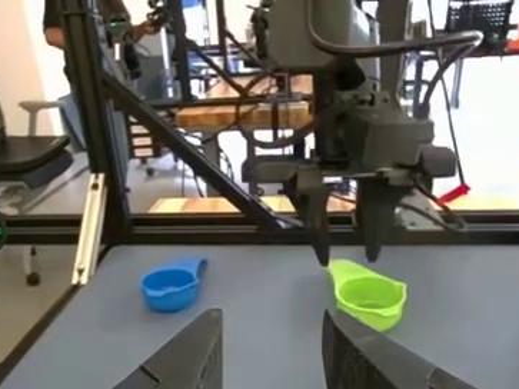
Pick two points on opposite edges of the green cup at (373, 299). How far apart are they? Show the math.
True size ≈ 7.4 cm
Edges: (332, 281), (402, 312)
Size in the image = √((402 - 332)² + (312 - 281)²) = 77 px
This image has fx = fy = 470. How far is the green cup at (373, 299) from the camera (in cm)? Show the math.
Distance from the camera = focal length × true size / size in the image = 470 × 7.4 / 77 = 45.2 cm
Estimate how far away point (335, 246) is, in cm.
59.5
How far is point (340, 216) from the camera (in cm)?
61.0
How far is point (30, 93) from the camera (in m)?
2.764
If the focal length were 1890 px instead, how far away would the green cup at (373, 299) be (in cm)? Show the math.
Distance from the camera = focal length × true size / size in the image = 1890 × 7.4 / 77 = 181.6 cm
